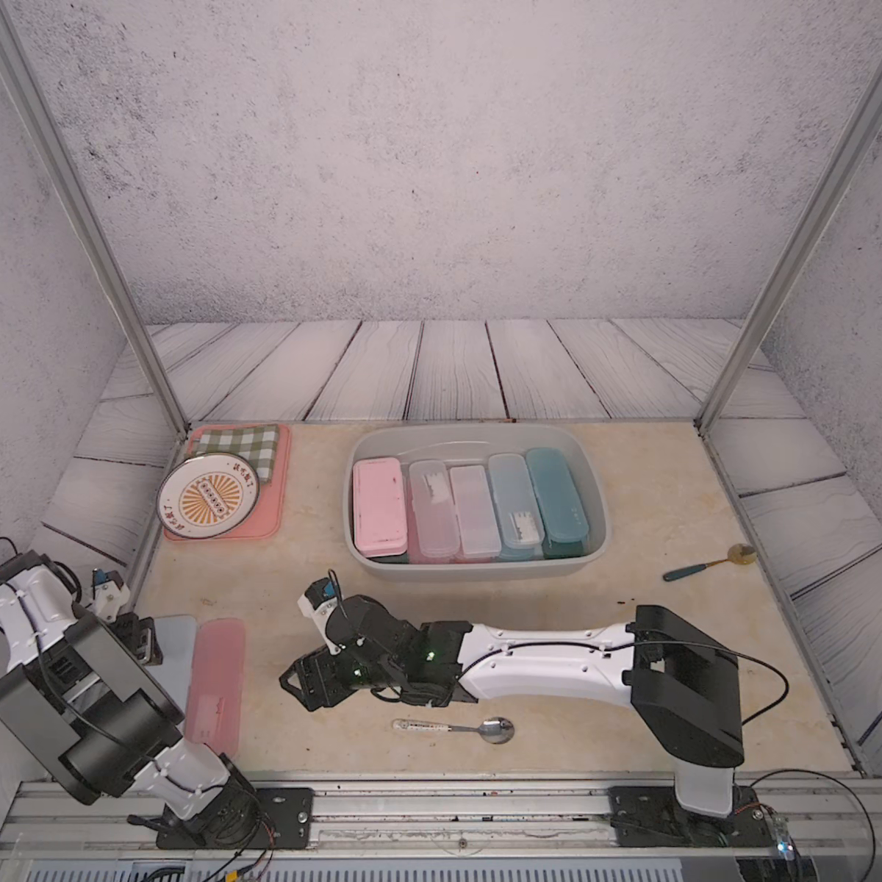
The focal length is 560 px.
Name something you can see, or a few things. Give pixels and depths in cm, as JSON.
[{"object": "grey plastic storage box", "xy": [459, 446], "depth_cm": 114.0}, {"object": "teal pencil case", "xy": [563, 526], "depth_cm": 101.1}, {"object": "rose pink pencil case", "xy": [215, 697], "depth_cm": 83.6}, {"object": "translucent pink pencil case", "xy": [480, 537], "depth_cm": 99.3}, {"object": "aluminium front rail", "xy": [811, 821], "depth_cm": 75.3}, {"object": "metal spoon", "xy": [494, 728], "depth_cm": 80.6}]
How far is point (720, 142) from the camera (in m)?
0.842
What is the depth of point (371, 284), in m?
1.025
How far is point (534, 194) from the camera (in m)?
0.899
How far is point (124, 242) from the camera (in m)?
0.950
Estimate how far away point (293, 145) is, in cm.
84.5
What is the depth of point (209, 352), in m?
1.129
